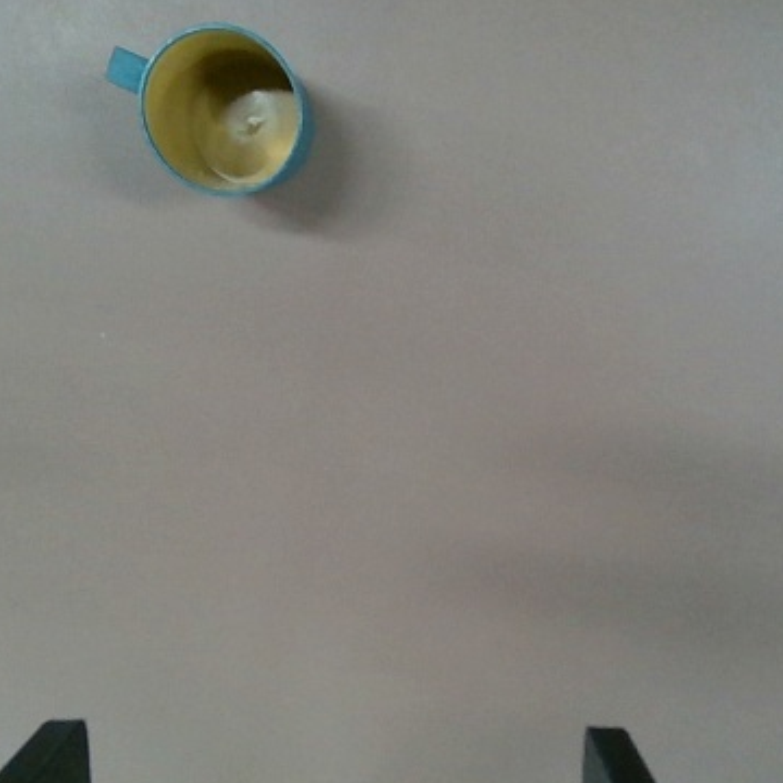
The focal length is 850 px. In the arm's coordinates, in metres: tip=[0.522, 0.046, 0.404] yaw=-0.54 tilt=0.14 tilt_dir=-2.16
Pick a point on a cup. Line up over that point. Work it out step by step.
Cup: at (222, 98)
Spot straight below the gripper: (380, 373)
Gap right in the image ≈ -0.093 m
Gap up in the image ≈ 0.169 m
Image right, in the arm's axes = (cos(yaw), sin(yaw)) = (cos(-0.54), sin(-0.54)) = (0.858, -0.514)
Image up, in the arm's axes = (-sin(yaw), cos(yaw)) = (0.514, 0.858)
Move = gap right × image right + gap up × image up = -0.093 × (0.858, -0.514) + 0.169 × (0.514, 0.858) = (0.007, 0.193) m
Target = tip + move = (0.522, 0.046) + (0.007, 0.193) = (0.529, 0.239) m
Distance to move = √(0.007² + 0.193²) = 0.193 m
Lined up already (within 0.02 m)? 0.193 ≥ 0.02, so no
